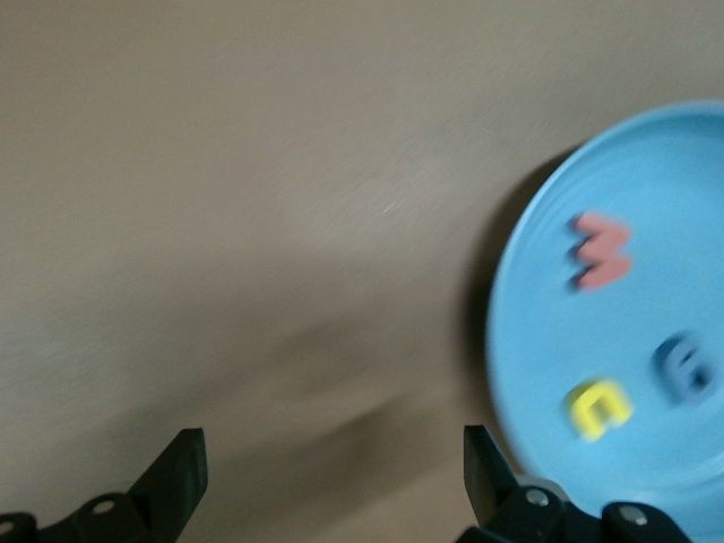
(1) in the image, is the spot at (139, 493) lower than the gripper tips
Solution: yes
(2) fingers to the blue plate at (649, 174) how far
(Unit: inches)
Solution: 7 inches
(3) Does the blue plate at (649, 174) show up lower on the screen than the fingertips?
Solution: no
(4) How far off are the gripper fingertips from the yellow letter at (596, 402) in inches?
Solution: 5 inches
